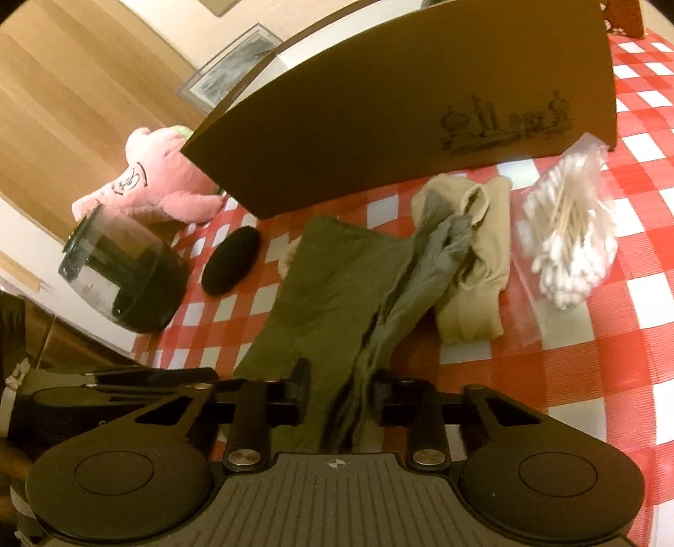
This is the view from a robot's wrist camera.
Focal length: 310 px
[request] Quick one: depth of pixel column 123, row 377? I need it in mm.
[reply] about 182 millimetres
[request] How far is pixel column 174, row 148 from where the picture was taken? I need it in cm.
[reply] about 37 centimetres
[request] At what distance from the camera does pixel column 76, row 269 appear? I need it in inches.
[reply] about 10 inches
